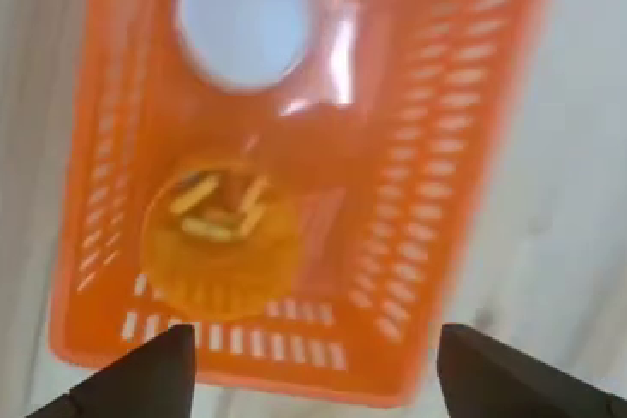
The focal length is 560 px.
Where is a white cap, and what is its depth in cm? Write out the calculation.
Location: (245, 16)
Edges: (175, 17), (312, 17)
Span in the image = 312 − 175 = 137 px
True span ≈ 4.6 cm
Depth = focal length × true span / span in the image = 560 × 4.6 / 137 = 18.8 cm
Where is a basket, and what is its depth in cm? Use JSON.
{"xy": [338, 261], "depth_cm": 21.7}
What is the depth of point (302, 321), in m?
0.197
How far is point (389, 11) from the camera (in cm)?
19.3
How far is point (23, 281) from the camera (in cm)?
21.1
